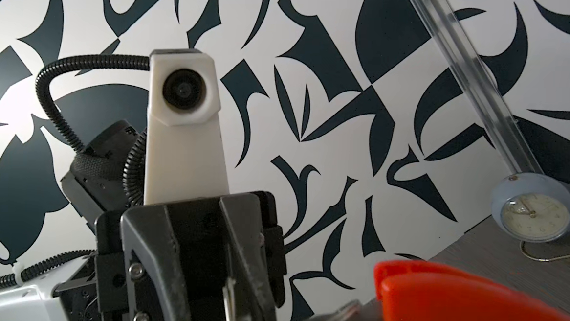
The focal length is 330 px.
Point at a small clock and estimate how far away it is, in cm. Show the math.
Location: (533, 203)
Edges: (533, 173), (533, 241)
Size in the image = 241 − 173 = 68 px
True size ≈ 8.9 cm
Distance = focal length × true size ÷ size in the image = 330 × 8.9 ÷ 68 = 43.2 cm
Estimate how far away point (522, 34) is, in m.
0.466
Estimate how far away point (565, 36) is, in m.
0.413
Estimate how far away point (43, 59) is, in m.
0.598
